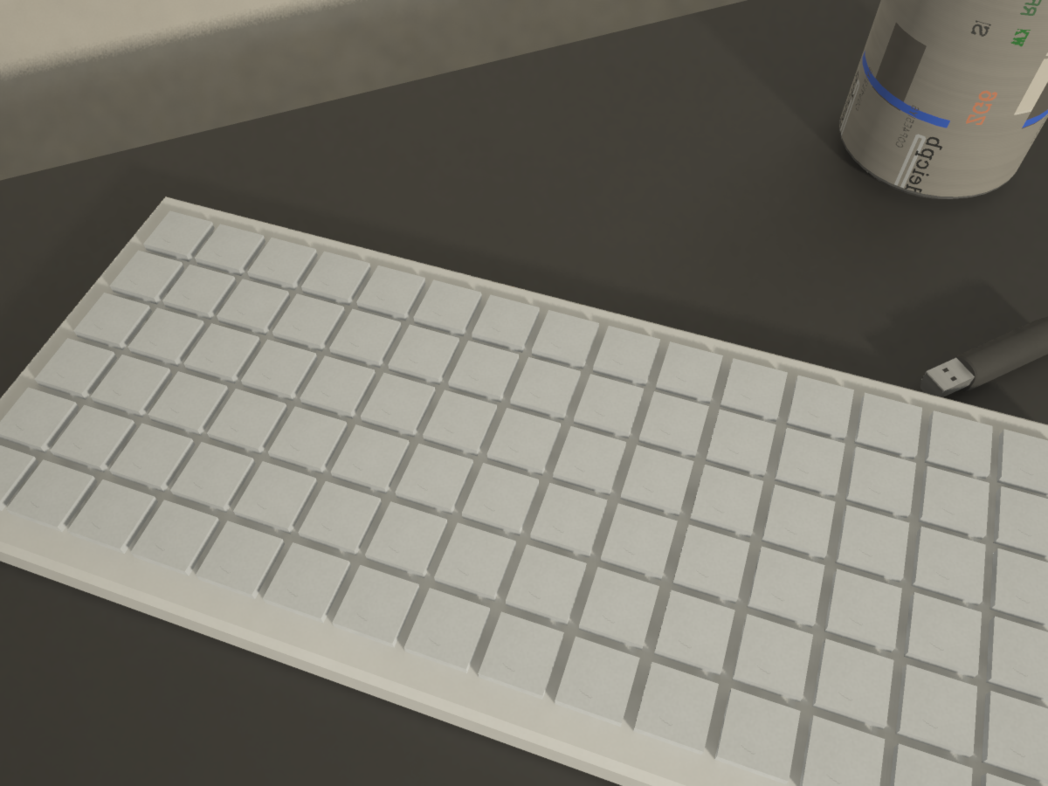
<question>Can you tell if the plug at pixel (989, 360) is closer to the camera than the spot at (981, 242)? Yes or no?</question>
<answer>Yes</answer>
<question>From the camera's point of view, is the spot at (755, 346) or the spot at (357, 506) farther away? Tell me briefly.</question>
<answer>The spot at (755, 346), by depth.</answer>
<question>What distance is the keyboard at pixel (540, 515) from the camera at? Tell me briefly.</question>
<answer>About 24 cm from the camera.</answer>
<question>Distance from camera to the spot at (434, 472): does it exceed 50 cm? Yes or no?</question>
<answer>No</answer>
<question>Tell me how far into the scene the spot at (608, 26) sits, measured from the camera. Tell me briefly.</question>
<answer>That's 57 cm.</answer>
